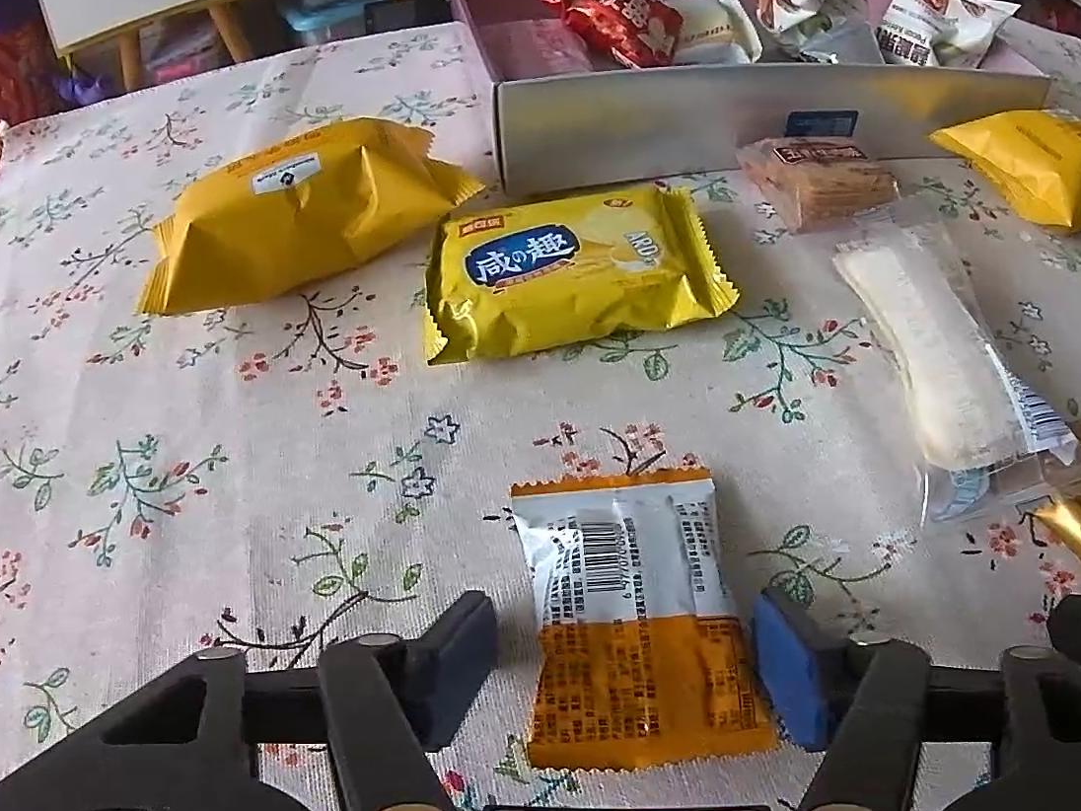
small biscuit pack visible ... Yes
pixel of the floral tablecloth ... [135, 441]
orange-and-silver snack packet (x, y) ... [638, 619]
